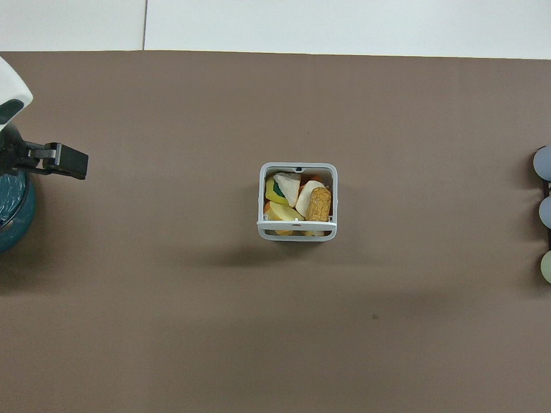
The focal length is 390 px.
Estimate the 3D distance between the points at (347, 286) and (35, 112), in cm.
81.3
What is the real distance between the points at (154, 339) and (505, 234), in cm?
80.5
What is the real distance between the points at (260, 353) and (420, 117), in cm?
64.0
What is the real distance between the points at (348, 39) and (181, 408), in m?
0.905
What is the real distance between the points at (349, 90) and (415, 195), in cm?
29.0
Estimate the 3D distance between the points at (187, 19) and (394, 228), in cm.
69.7
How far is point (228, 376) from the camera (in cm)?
82.7
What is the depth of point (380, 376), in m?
0.837
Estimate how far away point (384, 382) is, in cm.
83.1
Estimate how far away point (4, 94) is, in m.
0.368
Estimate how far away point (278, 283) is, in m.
0.858
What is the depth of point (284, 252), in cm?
86.6
